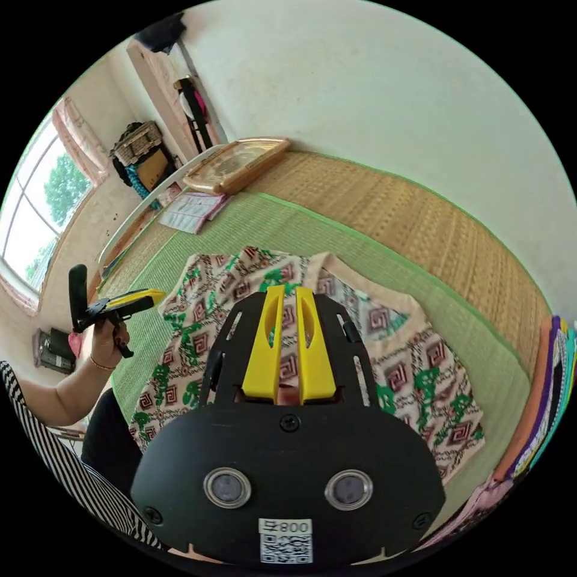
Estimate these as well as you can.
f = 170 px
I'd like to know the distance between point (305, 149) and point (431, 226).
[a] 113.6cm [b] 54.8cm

[b] 54.8cm

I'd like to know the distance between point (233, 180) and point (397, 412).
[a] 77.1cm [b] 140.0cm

[a] 77.1cm

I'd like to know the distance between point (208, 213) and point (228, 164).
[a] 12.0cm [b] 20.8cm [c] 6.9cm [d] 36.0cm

[d] 36.0cm

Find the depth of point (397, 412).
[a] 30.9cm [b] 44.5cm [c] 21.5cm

[c] 21.5cm

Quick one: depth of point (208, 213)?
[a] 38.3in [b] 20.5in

[b] 20.5in

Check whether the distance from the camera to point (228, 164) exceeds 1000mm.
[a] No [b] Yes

[a] No

